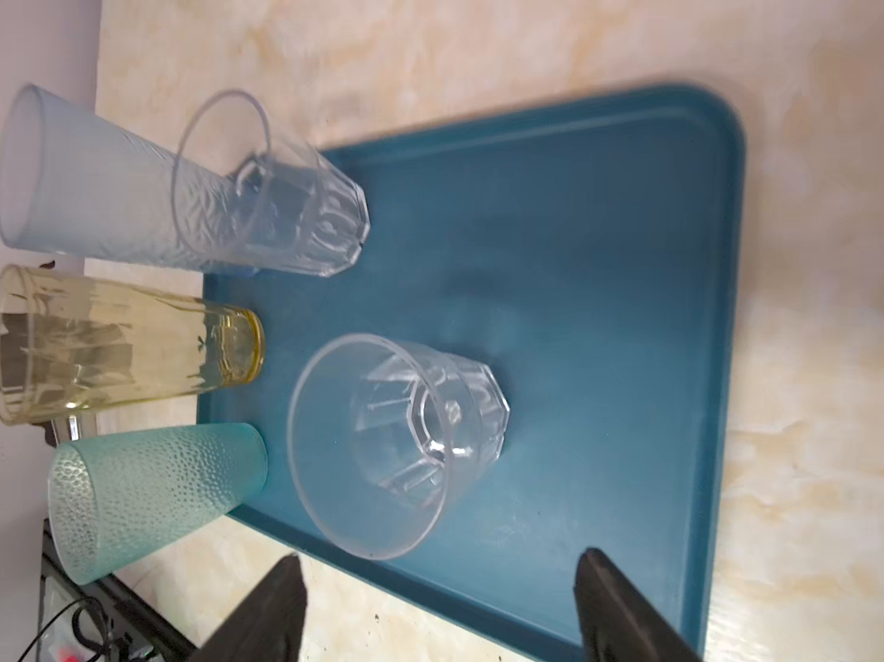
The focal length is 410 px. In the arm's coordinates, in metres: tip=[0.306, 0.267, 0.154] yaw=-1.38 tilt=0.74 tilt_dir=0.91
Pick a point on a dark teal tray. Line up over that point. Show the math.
Dark teal tray: pixel (549, 259)
Where the gripper would land: (569, 462)
Gap right in the image ≈ -0.007 m
Gap up in the image ≈ 0.101 m
Image right, in the arm's axes = (cos(yaw), sin(yaw)) = (cos(-1.38), sin(-1.38)) = (0.190, -0.982)
Image up, in the arm's axes = (-sin(yaw), cos(yaw)) = (0.982, 0.190)
Move = gap right × image right + gap up × image up = -0.007 × (0.190, -0.982) + 0.101 × (0.982, 0.190) = (0.098, 0.026) m
Target = tip + move = (0.306, 0.267) + (0.098, 0.026) = (0.404, 0.293) m
Length of the move = √(0.098² + 0.026²) = 0.101 m
Lined up already (within 0.02 m)? 0.101 ≥ 0.02, so no
